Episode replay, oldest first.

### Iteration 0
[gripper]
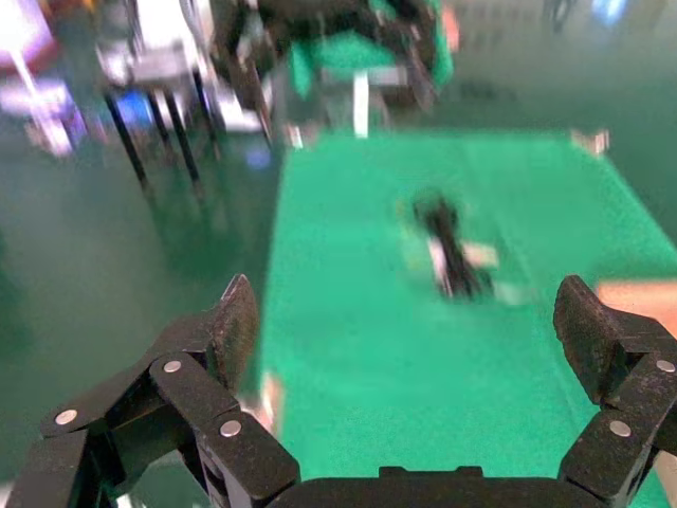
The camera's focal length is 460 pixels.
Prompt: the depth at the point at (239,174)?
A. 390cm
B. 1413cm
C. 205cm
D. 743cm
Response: C.

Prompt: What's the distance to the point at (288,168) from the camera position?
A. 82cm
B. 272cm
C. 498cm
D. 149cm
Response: A.

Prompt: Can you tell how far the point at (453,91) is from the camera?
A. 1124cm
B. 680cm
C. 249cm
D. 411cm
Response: C.

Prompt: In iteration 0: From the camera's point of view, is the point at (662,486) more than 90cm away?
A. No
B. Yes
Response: A.


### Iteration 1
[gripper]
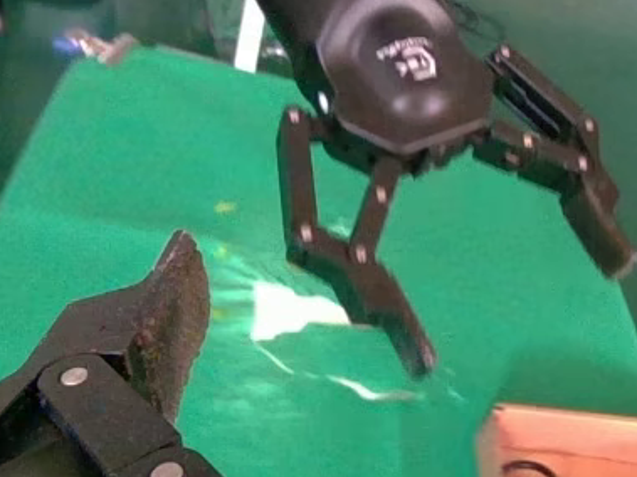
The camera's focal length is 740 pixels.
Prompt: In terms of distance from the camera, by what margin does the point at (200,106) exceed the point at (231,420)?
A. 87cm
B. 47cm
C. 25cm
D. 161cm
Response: C.

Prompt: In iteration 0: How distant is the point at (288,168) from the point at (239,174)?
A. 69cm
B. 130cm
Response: B.

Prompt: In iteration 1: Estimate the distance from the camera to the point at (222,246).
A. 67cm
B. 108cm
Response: A.

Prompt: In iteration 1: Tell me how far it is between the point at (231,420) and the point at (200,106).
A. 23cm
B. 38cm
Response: B.

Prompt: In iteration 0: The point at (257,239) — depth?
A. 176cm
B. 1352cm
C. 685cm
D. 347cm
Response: A.

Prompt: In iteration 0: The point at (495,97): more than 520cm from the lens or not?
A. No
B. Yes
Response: A.

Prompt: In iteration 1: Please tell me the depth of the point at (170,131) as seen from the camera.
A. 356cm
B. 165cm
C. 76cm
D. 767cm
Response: C.

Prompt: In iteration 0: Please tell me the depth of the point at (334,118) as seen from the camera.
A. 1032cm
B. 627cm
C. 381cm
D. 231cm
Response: D.

